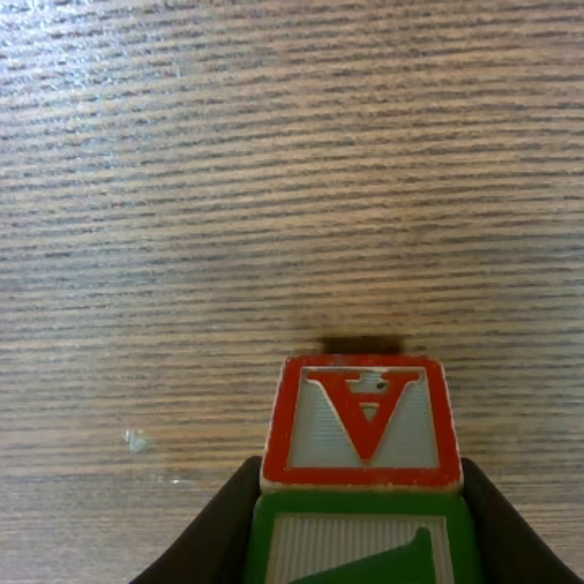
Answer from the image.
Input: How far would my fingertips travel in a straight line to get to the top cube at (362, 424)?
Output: Roughly 0.017 meters
